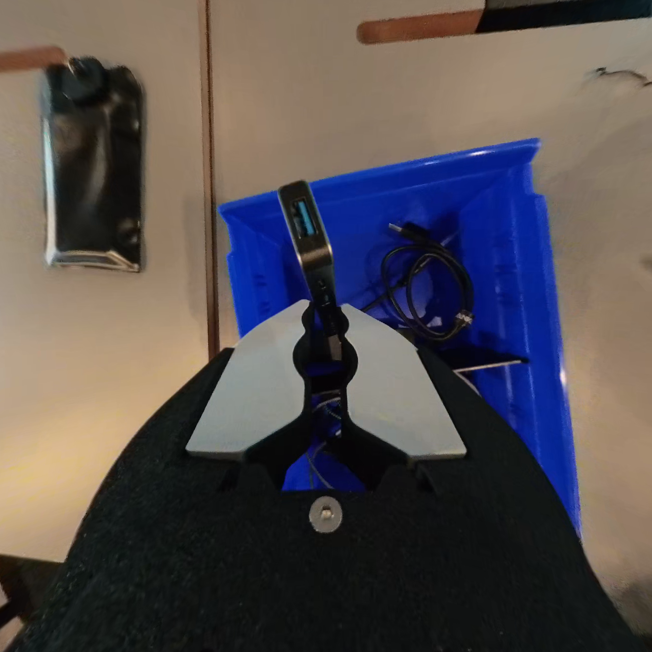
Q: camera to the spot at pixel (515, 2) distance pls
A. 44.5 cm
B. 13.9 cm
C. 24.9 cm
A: C.
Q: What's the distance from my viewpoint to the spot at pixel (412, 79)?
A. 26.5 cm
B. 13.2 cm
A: A.
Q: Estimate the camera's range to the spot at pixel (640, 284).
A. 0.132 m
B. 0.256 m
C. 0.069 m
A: B.
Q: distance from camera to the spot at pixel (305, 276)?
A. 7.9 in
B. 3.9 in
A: B.
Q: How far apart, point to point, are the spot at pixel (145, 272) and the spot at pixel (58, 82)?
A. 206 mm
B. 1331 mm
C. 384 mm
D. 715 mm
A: A.
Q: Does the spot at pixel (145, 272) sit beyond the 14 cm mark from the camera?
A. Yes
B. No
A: A.
